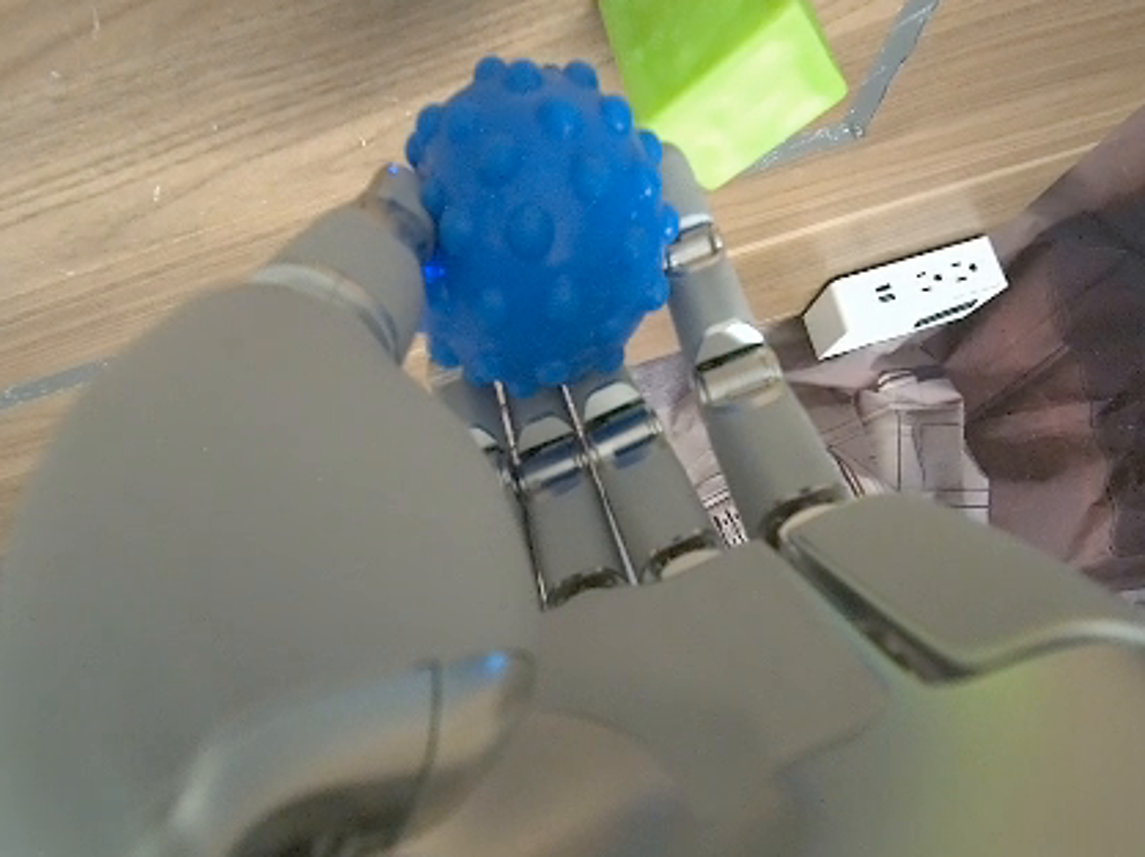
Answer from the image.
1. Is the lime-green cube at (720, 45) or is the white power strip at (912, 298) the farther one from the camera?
white power strip
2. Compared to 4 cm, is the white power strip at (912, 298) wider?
yes
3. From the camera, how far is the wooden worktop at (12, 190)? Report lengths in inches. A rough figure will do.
9
